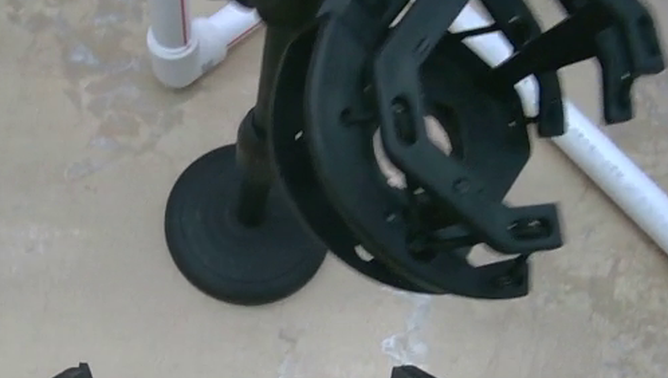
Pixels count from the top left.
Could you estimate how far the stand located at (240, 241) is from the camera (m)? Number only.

0.364

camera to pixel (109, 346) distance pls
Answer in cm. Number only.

33.9

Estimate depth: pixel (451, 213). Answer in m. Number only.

0.133

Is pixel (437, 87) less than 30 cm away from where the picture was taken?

Yes

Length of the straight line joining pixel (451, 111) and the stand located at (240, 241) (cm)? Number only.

19.9

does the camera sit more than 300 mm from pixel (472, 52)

No

